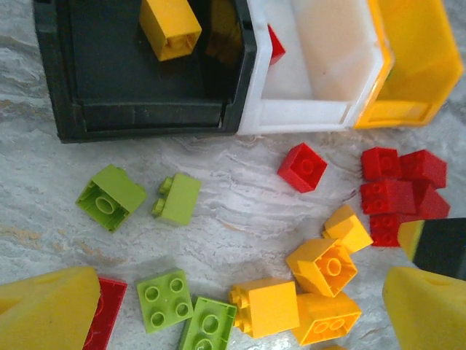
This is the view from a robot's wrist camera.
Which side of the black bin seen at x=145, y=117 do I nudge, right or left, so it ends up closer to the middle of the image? Left
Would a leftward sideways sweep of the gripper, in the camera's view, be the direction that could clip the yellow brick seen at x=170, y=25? Yes
